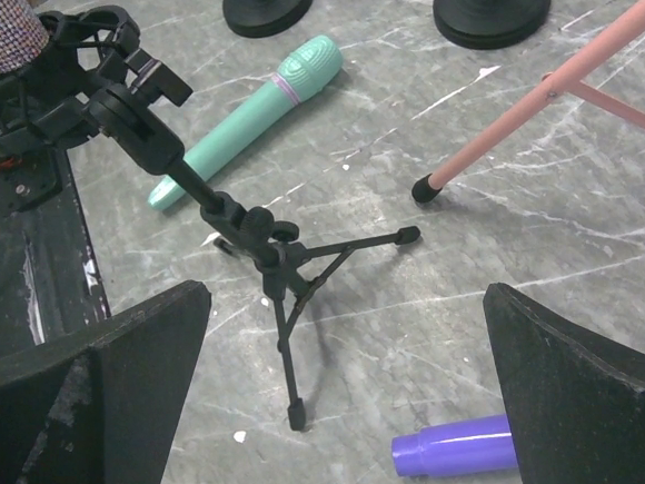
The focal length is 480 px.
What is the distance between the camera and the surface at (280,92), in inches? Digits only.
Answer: 18.2
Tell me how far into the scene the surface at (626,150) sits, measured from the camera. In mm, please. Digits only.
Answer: 375
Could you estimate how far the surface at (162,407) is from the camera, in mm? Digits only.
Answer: 123
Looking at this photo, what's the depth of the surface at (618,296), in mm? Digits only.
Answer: 335
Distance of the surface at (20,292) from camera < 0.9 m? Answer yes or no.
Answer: Yes
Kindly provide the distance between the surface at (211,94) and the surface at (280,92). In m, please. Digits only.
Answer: 0.112
